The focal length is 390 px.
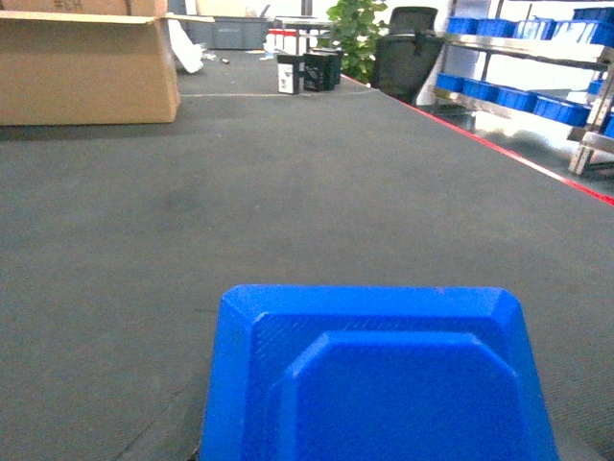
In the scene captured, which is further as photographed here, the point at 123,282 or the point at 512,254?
the point at 512,254

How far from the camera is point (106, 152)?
2.687ft

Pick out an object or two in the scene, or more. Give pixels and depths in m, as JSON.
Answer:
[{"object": "dark table", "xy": [288, 192], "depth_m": 0.681}]

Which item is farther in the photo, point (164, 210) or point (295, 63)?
point (295, 63)

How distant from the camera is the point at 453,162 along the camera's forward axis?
85.9 centimetres

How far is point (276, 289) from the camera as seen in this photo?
8.3cm

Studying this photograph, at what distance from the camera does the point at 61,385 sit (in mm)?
326

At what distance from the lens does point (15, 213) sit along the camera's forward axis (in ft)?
1.907

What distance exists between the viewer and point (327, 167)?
0.795 m

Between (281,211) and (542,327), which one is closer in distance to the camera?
(542,327)

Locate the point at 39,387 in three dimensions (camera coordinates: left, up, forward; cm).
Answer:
(23.1, -12.3, 32.3)

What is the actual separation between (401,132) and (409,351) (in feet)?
3.437

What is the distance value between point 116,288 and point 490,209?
0.575 m

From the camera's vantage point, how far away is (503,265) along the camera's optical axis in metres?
0.507

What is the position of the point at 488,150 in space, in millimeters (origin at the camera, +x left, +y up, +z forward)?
(-417, 218, 931)

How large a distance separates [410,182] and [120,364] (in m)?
0.580

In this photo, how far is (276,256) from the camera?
502 millimetres

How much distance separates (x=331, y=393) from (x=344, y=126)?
1064 mm
